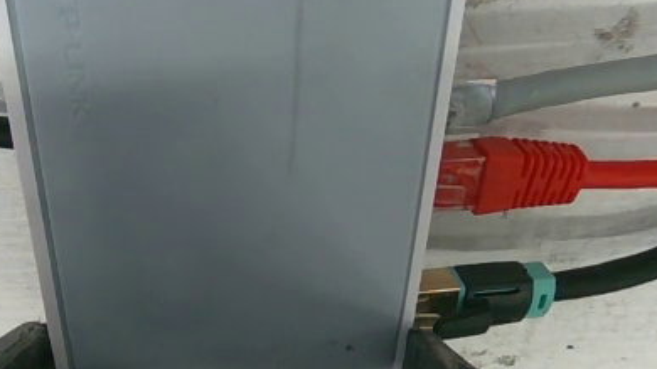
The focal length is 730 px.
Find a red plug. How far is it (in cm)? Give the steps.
Pixel: (502, 174)
Endpoints: (512, 139), (512, 208)
Apparent size = 208 − 139 = 69 px
True size ≈ 1.3 cm
Distance = focal length × true size ÷ apparent size = 730 × 1.3 ÷ 69 = 13.8 cm
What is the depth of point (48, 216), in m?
0.117
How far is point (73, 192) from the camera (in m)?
0.115
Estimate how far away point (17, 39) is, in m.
0.103
